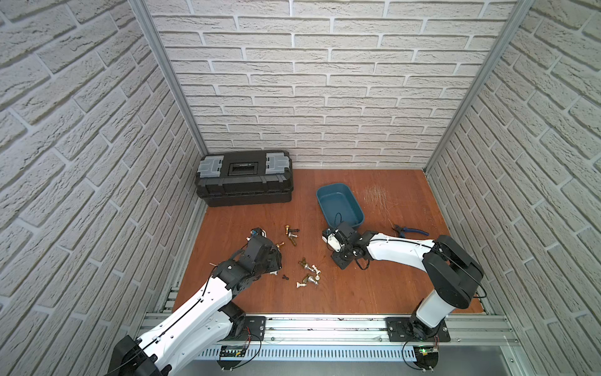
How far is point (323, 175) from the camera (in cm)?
120.5
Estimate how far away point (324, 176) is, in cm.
120.1
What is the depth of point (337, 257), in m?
0.813
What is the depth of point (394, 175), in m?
1.224
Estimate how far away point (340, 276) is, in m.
0.873
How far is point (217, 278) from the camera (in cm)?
54.5
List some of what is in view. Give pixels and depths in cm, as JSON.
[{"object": "bronze rook piece", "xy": [305, 280], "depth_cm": 84.8}, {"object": "black toolbox grey latches", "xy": [254, 176], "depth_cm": 95.5}]
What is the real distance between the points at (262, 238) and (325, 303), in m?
0.366
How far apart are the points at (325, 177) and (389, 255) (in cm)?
65.7
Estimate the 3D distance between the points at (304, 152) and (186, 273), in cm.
75.9
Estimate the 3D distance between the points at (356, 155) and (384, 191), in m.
0.243
